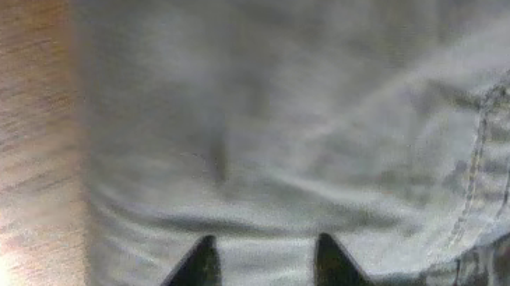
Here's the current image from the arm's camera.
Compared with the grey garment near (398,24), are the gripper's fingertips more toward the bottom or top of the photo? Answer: Bottom.
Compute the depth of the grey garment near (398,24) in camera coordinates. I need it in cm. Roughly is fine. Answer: 15 cm.
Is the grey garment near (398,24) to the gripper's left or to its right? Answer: Right.
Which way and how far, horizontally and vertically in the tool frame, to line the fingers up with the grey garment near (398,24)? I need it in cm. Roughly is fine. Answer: Right 4 cm; up 3 cm.
